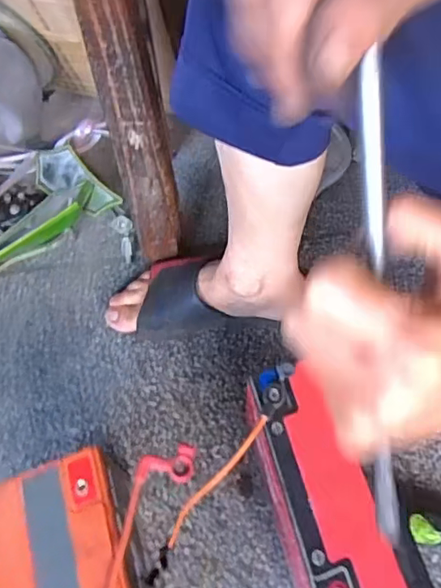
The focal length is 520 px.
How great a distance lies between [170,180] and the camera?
52.2 centimetres

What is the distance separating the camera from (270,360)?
621 millimetres

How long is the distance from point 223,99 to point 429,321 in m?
0.223

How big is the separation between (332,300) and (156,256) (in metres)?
0.469

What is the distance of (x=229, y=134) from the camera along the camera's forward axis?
35.2 centimetres

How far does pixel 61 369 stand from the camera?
631 millimetres

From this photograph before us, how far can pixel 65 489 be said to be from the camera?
415 millimetres

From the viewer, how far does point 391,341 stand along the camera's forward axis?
0.179 metres

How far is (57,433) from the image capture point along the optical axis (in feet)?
1.980

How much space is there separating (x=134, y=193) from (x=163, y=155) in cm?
5.7

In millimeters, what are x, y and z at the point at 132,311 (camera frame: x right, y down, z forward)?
(-90, 9, 613)

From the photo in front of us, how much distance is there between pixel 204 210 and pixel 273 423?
367mm

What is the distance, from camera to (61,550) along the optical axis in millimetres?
400

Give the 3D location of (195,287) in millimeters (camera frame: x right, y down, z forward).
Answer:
(-20, -15, 569)

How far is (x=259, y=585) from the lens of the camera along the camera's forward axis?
539mm

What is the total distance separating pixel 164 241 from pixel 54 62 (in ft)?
1.051

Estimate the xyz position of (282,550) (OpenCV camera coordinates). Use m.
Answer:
(0.067, 0.232, 0.548)
